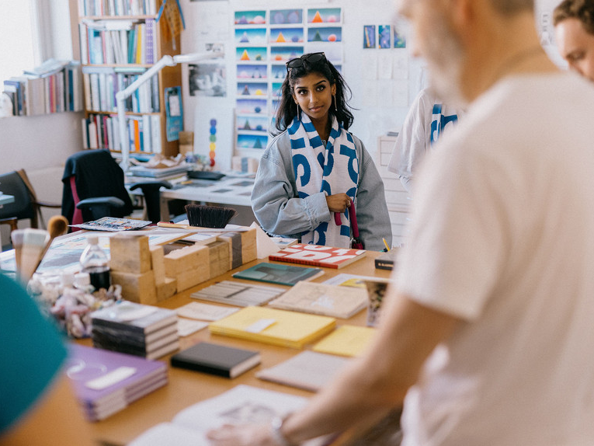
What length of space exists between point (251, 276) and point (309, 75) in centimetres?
122

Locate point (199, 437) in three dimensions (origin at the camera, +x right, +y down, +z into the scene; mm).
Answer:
(-184, 404, 1249)

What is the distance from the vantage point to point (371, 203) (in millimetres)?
3212

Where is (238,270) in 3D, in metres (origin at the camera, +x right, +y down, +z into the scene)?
(-0.21, 0.17, 2.36)

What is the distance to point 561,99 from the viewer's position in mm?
880

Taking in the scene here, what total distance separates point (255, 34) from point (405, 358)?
4.64 m

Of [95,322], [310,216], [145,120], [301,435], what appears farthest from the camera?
[145,120]

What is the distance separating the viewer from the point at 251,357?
158 centimetres

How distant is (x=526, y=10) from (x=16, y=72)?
17.6 feet

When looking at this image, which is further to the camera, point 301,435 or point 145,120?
point 145,120

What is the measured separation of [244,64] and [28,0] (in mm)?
1923

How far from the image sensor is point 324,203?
298 centimetres

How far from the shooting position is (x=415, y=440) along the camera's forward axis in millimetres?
1033

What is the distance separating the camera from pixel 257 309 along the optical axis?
6.28ft

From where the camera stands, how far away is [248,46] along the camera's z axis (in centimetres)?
524

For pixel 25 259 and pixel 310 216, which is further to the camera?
pixel 310 216

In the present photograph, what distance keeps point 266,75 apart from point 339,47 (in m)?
0.64

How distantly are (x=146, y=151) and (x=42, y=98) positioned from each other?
0.92 meters

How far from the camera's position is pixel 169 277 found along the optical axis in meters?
2.08

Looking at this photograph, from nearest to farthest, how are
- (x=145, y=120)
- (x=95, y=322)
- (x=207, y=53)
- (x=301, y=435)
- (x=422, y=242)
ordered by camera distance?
(x=422, y=242), (x=301, y=435), (x=95, y=322), (x=207, y=53), (x=145, y=120)

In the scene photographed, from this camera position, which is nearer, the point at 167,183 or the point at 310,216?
the point at 310,216

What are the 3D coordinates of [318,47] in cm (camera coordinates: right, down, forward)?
(16, -133, 502)

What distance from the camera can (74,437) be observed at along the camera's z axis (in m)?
0.67
